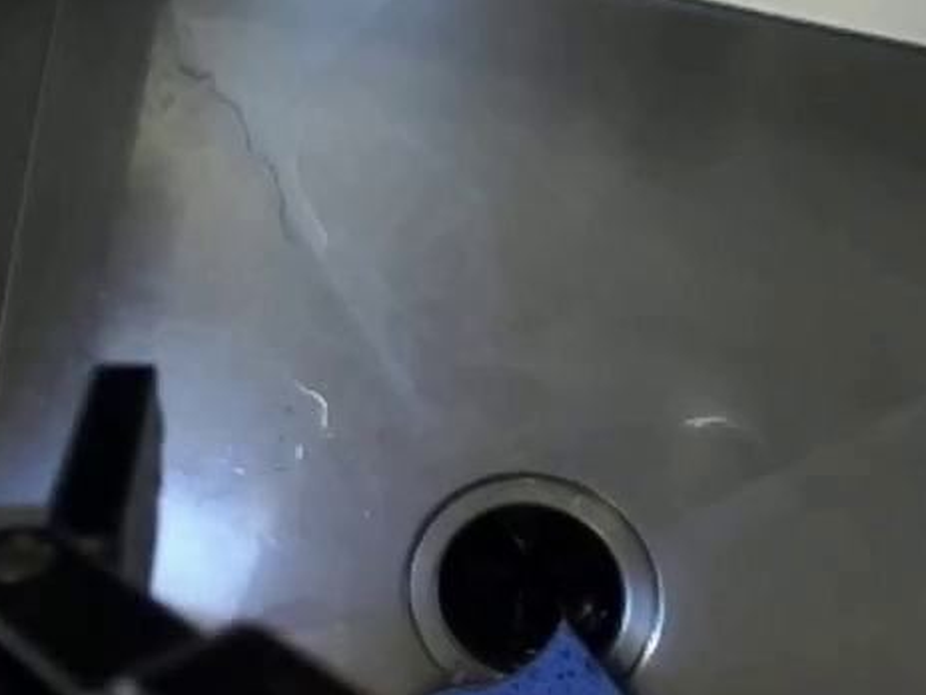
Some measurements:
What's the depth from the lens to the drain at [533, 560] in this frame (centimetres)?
69.6 cm, roughly.
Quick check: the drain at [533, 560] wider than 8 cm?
Yes
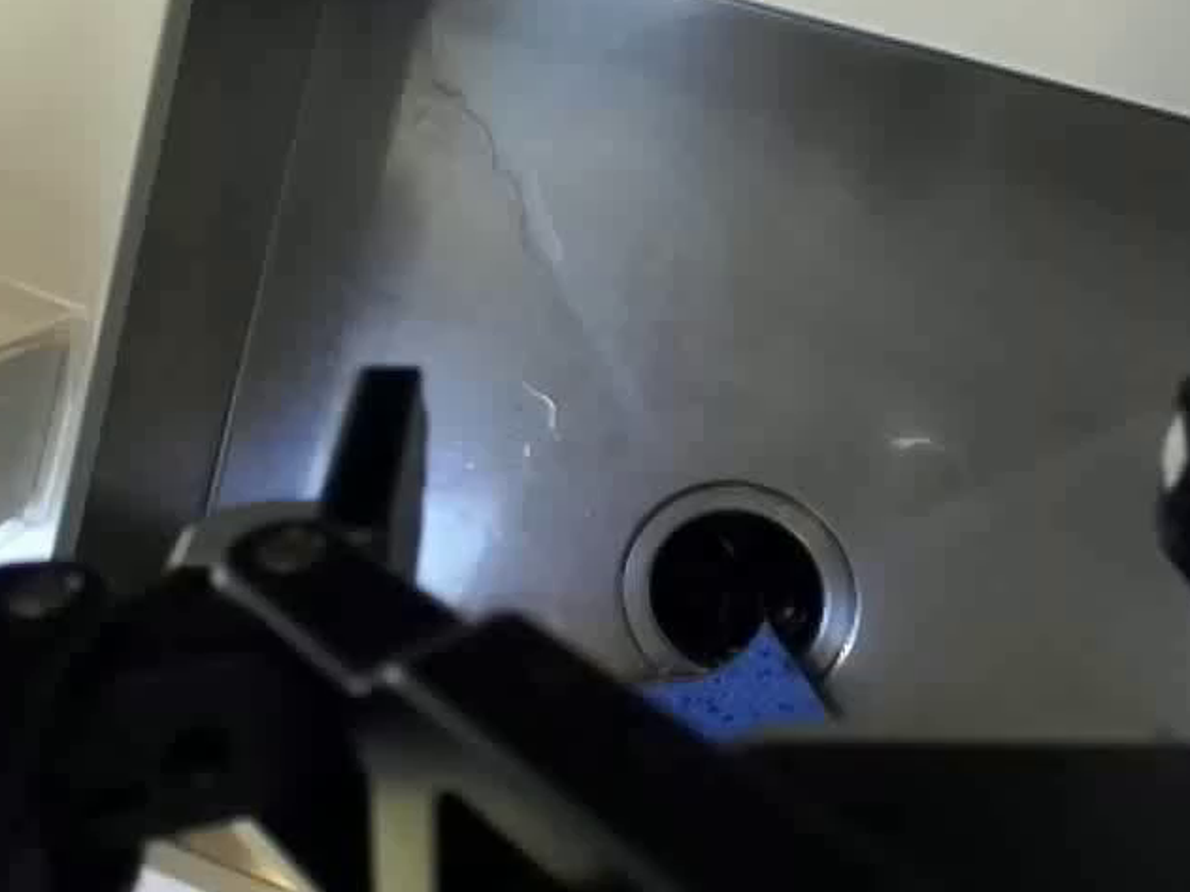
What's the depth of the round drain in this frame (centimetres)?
70.1 cm, roughly.
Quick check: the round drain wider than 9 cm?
Yes
